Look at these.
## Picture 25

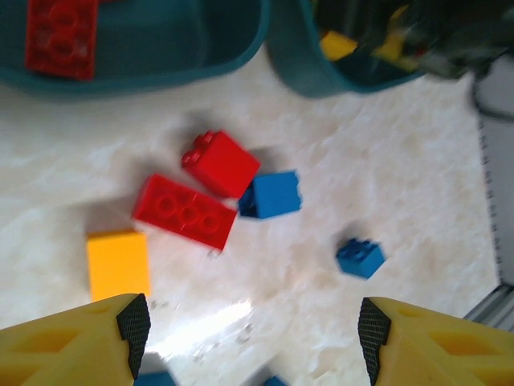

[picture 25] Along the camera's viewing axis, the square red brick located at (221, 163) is 21.0 cm out.
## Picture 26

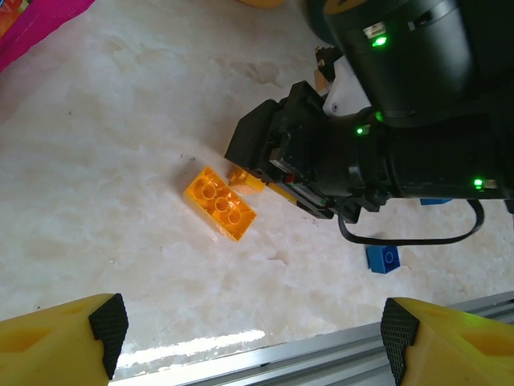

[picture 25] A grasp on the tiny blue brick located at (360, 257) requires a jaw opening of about 4.0 cm.
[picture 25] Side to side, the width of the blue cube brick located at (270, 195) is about 4.4 cm.
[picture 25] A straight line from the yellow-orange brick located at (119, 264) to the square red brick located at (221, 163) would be 8.7 cm long.
